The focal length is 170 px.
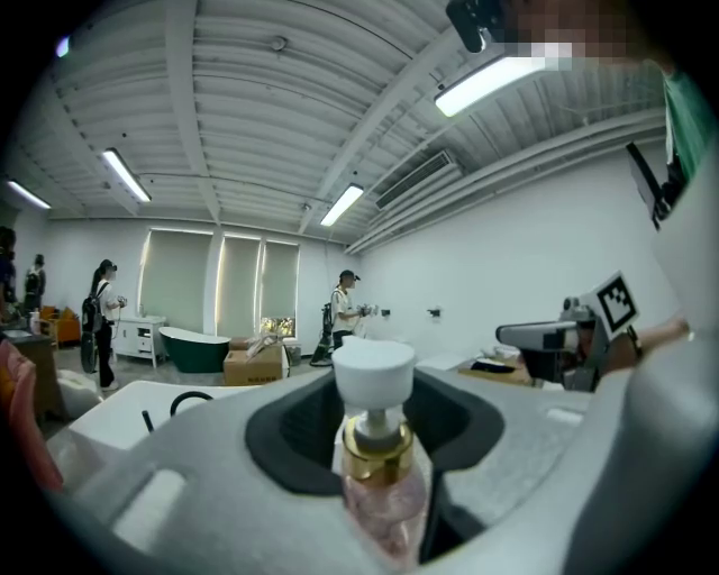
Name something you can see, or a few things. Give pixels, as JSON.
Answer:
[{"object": "bottle", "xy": [376, 472]}]

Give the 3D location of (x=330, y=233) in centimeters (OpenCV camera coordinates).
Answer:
(-93.5, -136.2, 430.4)

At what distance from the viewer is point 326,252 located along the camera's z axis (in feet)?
14.71

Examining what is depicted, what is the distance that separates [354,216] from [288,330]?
3037 mm

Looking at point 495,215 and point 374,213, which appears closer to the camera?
point 495,215

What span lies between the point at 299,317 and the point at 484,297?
374.4 cm

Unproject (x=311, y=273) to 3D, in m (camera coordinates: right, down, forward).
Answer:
(-1.386, -0.286, 4.178)

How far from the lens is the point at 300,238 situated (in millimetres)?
4137

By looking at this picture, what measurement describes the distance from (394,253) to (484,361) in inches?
110.98

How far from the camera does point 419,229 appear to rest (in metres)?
3.24

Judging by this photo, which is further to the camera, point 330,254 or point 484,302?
point 330,254

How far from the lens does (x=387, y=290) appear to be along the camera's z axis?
3.89 meters

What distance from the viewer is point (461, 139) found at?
5.103 feet

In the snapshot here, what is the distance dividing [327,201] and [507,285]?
120.91 inches

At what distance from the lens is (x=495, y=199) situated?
2013 millimetres

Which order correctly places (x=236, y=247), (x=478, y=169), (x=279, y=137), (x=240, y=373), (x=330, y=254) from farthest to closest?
1. (x=330, y=254)
2. (x=236, y=247)
3. (x=478, y=169)
4. (x=240, y=373)
5. (x=279, y=137)

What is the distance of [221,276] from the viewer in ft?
9.98

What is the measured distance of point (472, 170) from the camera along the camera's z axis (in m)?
2.05
